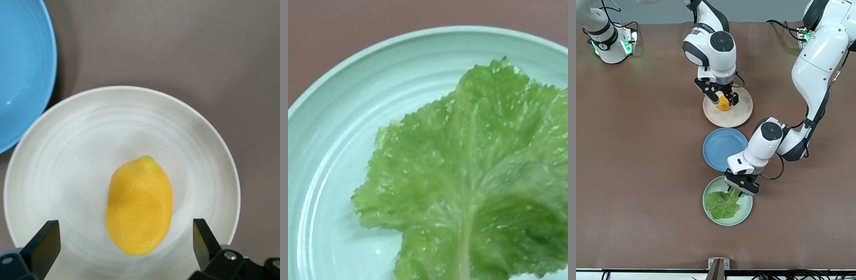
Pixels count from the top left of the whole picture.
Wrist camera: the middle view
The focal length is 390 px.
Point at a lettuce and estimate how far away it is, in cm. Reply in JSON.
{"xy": [496, 211], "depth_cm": 17.3}
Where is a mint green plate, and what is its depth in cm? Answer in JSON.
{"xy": [294, 231], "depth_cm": 17.2}
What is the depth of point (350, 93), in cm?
19.4
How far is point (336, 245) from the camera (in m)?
0.18
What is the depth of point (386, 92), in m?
0.20
